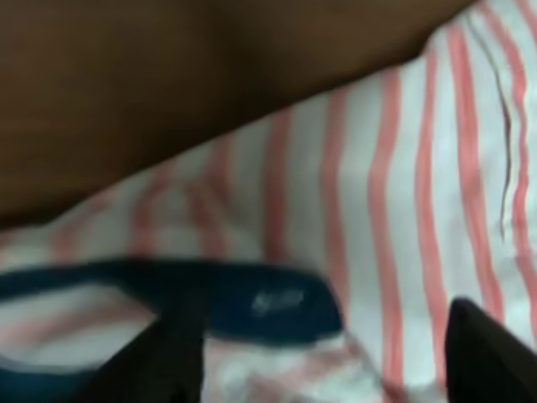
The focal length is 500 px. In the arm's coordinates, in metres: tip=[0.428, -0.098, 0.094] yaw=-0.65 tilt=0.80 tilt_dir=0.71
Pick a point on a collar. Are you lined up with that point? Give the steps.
Collar: pixel (263, 305)
Where the gripper would land, going straight down: (262, 319)
Offset right in the picture ≈ 0.001 m
Offset up in the picture ≈ 0.004 m
Picture right, in the arm's axes = (cos(yaw), sin(yaw)) = (cos(-0.65), sin(-0.65)) = (0.796, -0.605)
Picture up, in the arm's axes = (-sin(yaw), cos(yaw)) = (0.605, 0.796)
Move = offset right × picture right + offset up × picture up = 0.001 × (0.796, -0.605) + 0.004 × (0.605, 0.796) = (0.003, 0.003) m
Target = tip + move = (0.428, -0.098) + (0.003, 0.003) = (0.431, -0.095) m
Length of the move = √(0.003² + 0.003²) = 0.004 m
Lined up (within 0.02 m)? 0.004 < 0.02, so yes
